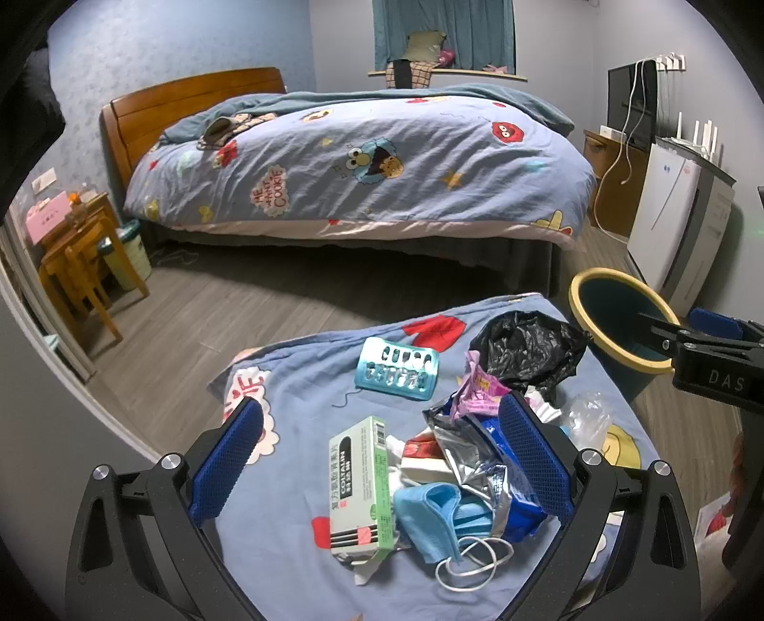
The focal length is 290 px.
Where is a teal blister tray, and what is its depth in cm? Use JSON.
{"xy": [388, 367], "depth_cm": 36.3}
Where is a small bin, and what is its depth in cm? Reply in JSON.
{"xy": [606, 298], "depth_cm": 48.7}
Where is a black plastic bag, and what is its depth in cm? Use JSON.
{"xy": [524, 347], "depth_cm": 32.9}
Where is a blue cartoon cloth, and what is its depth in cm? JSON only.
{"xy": [271, 522], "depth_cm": 22.7}
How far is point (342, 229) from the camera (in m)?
0.725
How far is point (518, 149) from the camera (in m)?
0.475
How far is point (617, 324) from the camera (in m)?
0.496
